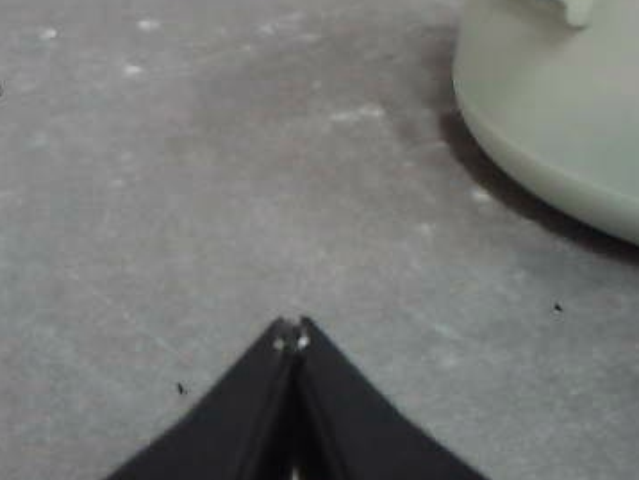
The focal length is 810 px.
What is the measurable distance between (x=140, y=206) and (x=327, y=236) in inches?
3.43

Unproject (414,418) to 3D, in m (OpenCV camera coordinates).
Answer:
(0.031, 0.058, 0.273)

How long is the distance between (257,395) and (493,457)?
0.178 m

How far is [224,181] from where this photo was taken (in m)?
0.384

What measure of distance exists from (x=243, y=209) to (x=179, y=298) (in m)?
0.065

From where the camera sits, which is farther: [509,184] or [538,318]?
[509,184]

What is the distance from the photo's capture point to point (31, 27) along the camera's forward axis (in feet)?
1.717

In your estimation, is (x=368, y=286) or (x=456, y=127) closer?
(x=368, y=286)

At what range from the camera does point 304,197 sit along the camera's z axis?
0.374 metres

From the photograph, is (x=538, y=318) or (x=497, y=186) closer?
(x=538, y=318)

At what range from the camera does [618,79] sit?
0.964 feet

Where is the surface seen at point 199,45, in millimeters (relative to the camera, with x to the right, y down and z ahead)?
(-77, -125, 510)

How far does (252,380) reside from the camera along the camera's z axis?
10.7cm

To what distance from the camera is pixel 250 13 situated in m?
0.558

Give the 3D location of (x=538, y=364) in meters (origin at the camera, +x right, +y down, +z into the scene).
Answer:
(0.077, 0.044, 0.294)

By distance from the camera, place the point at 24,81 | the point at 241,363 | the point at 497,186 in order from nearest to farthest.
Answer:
1. the point at 241,363
2. the point at 497,186
3. the point at 24,81

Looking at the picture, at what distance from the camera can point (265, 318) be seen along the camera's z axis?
308mm

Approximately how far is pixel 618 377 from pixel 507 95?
0.120 m

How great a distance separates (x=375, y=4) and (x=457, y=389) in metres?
0.368

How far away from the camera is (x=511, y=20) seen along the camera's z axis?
32.2cm

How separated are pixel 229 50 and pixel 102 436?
0.305 meters

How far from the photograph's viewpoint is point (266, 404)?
102 millimetres

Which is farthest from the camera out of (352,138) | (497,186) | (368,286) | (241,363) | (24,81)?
(24,81)
